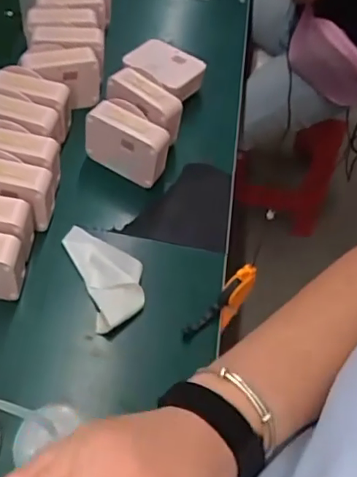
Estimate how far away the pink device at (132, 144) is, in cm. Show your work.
Opposite edges: (85, 119), (166, 164)
Physical size across the line of sight ≈ 14.4 cm
Size in the image = sqrt((166 - 85)^2 + (164 - 119)^2) = 93 px
Focal length ≈ 520 px
Distance from the camera = focal length * physical size / size in the image = 520 * 14.4 / 93 = 80.5 cm
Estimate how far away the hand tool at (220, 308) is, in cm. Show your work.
Opposite edges: (254, 265), (185, 341)
Physical size across the line of sight ≈ 14.0 cm
Size in the image = sqrt((254 - 185)^2 + (341 - 265)^2) = 103 px
Distance from the camera = focal length * physical size / size in the image = 520 * 14.0 / 103 = 70.7 cm
